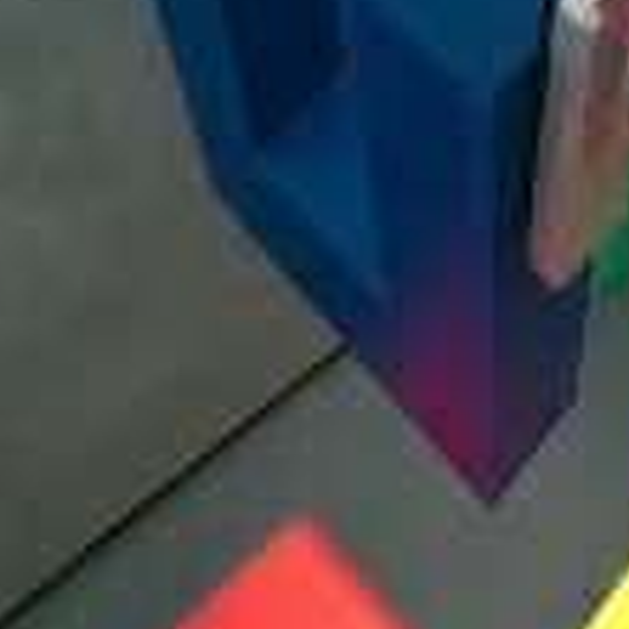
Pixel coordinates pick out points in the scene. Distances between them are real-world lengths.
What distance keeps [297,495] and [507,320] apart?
1.165ft

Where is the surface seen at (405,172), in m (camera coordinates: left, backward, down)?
(-0.015, -0.141, -0.017)

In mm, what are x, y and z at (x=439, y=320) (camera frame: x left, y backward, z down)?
(-23, -161, 1)

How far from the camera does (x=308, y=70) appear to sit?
201 millimetres

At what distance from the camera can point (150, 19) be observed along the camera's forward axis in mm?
492

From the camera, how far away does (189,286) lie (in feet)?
1.637

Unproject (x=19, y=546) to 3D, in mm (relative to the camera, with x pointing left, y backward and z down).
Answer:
(139, -444, 84)

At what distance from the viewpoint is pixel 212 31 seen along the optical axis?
183mm

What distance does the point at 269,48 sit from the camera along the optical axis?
189 mm

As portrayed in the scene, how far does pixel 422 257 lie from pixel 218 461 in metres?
0.366

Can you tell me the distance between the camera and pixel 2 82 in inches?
17.71

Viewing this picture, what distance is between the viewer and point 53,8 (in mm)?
465

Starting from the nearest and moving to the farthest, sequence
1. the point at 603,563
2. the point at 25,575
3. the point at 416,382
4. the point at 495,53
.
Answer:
the point at 495,53, the point at 416,382, the point at 25,575, the point at 603,563

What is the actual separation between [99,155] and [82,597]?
16.7 cm

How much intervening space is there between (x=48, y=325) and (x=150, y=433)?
6.7 cm

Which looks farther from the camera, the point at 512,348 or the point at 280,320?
the point at 280,320

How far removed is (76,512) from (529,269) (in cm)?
35.7

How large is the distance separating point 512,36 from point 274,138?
9.3cm

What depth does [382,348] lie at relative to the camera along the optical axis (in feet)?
0.630

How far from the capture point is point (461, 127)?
4.76 inches

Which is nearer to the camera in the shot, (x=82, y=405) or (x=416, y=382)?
(x=416, y=382)

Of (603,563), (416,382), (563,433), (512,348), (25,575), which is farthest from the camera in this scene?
(563,433)

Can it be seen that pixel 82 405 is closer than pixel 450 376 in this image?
No
